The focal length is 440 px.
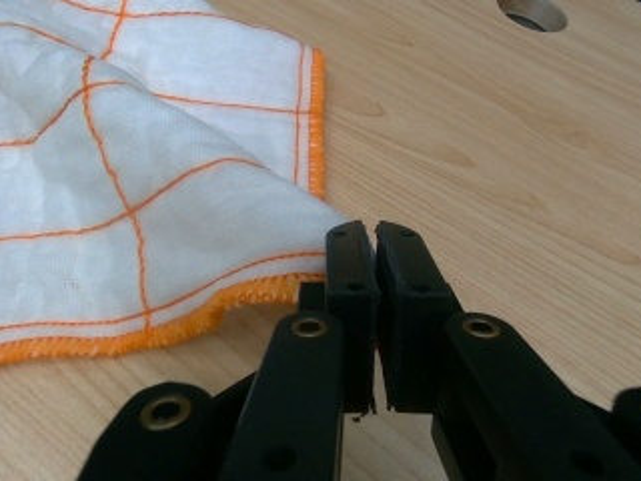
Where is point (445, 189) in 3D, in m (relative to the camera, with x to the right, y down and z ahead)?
(0.057, -0.023, 0.196)

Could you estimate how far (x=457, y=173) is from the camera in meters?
0.202

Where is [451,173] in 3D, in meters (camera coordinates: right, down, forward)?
(0.061, -0.031, 0.201)

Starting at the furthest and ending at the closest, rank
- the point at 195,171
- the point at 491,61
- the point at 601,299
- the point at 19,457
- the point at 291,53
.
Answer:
the point at 491,61 → the point at 291,53 → the point at 601,299 → the point at 195,171 → the point at 19,457

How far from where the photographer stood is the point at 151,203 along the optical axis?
0.157 meters

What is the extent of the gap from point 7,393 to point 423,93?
21.7cm

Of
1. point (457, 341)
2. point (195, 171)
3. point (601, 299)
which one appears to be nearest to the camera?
point (457, 341)

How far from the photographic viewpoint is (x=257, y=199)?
14.3cm

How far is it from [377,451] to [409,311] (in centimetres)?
7.7

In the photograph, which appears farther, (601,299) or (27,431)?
(601,299)

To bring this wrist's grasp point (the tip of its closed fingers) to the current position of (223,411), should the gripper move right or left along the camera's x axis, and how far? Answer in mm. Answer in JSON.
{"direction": "left", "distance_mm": 24}

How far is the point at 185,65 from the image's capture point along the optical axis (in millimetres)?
209

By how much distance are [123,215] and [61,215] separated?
2.4 centimetres

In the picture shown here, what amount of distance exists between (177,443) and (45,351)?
0.108 m

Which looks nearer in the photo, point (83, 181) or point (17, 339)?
point (17, 339)

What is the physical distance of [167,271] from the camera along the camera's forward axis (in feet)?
0.475

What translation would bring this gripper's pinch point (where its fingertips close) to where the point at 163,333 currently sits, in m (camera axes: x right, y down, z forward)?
(-0.061, 0.023, 0.028)

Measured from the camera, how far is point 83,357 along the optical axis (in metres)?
0.137

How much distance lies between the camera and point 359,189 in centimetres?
18.9

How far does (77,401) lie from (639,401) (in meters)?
0.139

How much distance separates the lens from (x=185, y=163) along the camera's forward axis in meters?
0.156

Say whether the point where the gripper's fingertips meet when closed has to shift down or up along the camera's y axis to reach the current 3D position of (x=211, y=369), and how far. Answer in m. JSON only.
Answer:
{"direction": "down", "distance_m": 0.035}

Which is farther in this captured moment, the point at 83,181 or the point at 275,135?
the point at 275,135

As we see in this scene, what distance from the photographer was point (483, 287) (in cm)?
17.0

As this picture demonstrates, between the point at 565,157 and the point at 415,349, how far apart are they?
0.613 feet

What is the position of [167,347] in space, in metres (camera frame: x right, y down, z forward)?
(-0.050, 0.035, 0.142)

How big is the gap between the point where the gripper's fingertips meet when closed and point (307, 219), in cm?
3.2
